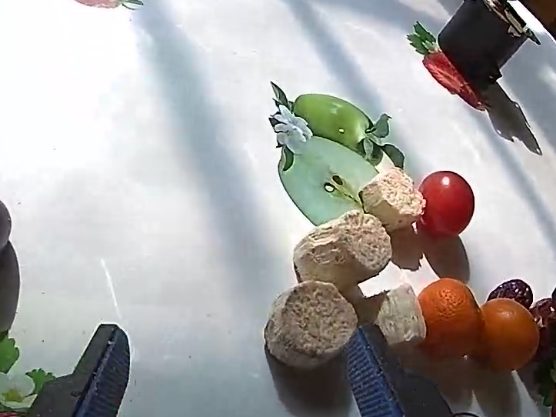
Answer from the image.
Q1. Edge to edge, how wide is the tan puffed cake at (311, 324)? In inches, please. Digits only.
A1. 1.2

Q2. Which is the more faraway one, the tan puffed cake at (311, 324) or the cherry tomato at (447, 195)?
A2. cherry tomato

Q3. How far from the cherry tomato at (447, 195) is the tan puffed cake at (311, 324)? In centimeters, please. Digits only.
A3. 9.9

